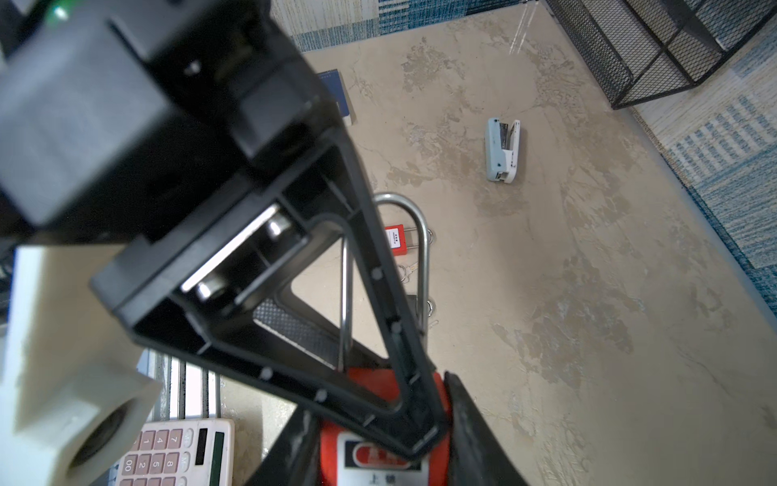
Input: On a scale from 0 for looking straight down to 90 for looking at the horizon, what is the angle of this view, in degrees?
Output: Around 21°
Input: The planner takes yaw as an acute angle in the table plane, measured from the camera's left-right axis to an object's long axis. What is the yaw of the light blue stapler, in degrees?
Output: Around 85°
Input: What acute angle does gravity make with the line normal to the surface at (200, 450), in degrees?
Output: Around 8°
